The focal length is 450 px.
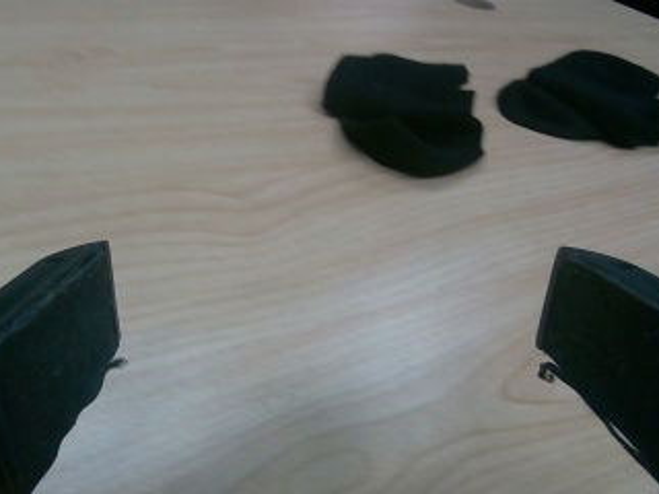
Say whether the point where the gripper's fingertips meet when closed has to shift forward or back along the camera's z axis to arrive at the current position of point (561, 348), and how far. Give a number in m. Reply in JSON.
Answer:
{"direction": "back", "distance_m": 0.023}

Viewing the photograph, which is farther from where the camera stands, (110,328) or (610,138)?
(610,138)

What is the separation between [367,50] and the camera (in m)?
0.355

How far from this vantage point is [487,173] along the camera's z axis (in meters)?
0.251

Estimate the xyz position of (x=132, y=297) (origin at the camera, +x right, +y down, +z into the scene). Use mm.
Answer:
(-68, 18, 149)

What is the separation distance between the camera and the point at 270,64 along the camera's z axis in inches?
11.93

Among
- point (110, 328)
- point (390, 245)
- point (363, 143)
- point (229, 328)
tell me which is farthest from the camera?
point (363, 143)

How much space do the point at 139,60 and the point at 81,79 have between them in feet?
0.137

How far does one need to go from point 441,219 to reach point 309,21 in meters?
0.254

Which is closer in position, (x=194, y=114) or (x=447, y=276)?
(x=447, y=276)

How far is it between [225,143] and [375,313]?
0.121 metres

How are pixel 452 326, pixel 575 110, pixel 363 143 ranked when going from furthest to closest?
pixel 575 110
pixel 363 143
pixel 452 326

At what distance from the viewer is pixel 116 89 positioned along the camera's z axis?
246mm

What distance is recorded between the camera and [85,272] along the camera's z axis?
73 millimetres

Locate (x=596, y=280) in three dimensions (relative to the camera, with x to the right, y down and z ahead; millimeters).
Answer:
(46, 6, 82)

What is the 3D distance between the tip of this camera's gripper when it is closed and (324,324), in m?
0.048

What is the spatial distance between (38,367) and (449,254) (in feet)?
0.544

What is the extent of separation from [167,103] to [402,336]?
181 mm

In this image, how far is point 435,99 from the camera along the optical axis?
25.7 centimetres

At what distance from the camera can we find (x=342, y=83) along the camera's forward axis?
25.6cm

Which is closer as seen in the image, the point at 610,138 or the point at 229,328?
the point at 229,328

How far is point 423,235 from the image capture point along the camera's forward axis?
203 millimetres

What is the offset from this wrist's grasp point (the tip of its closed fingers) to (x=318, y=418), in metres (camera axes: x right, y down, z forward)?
(-0.002, 0.044, 0.019)

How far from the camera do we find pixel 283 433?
12.8cm

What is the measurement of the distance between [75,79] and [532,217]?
26.1 centimetres

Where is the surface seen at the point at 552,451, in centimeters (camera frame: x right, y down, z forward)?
(6.7, 6.2, 14.1)

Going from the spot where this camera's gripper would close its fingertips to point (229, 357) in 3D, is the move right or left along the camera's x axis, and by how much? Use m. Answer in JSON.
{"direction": "left", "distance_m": 0.031}
